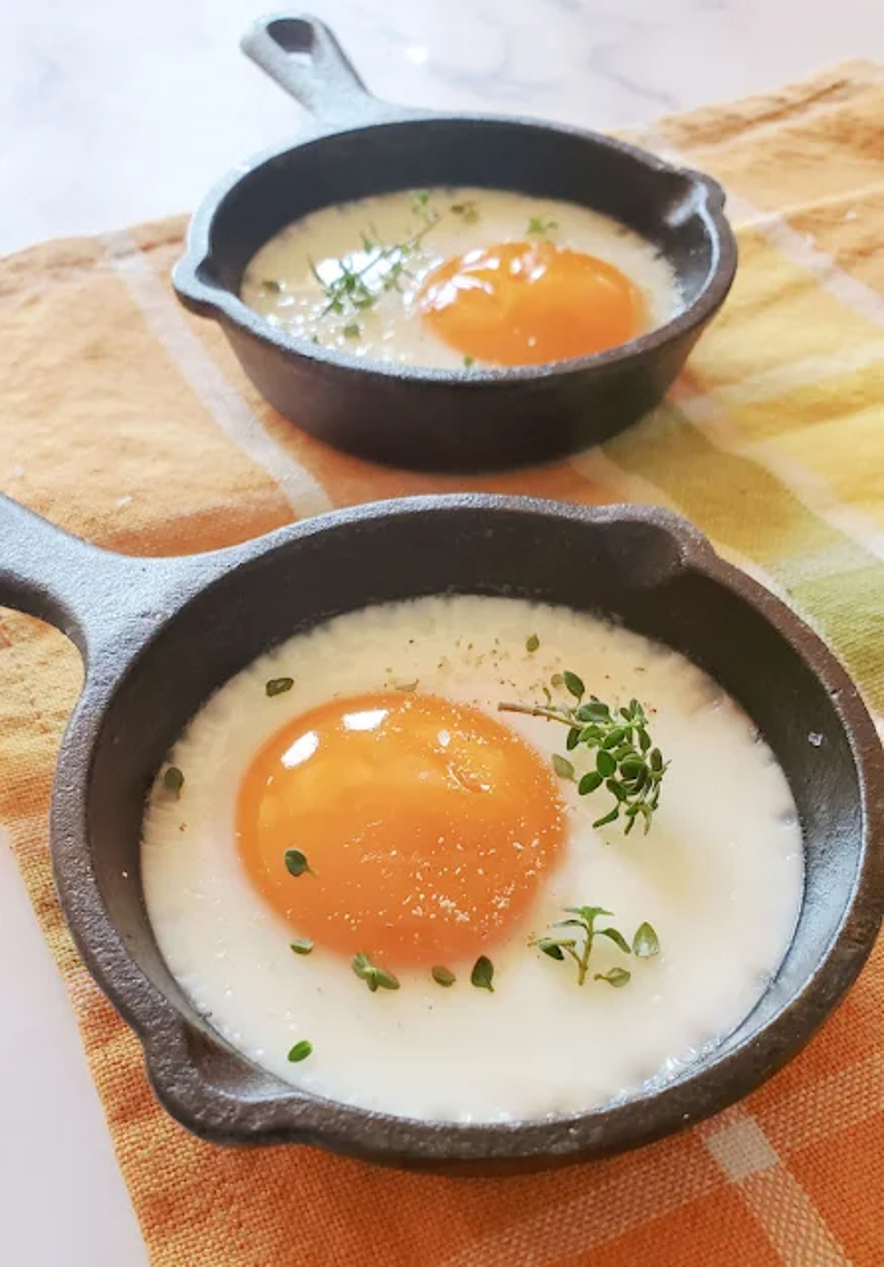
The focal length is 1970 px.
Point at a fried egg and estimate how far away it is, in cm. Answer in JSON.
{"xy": [464, 863], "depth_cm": 26.4}
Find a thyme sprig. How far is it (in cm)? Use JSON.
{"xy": [609, 750], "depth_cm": 26.4}
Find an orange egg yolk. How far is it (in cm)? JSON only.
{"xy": [399, 827], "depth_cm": 26.5}
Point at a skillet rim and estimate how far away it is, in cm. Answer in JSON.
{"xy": [454, 377], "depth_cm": 32.3}
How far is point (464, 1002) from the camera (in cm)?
25.6
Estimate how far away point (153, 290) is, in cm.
39.7
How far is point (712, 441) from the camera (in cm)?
36.4
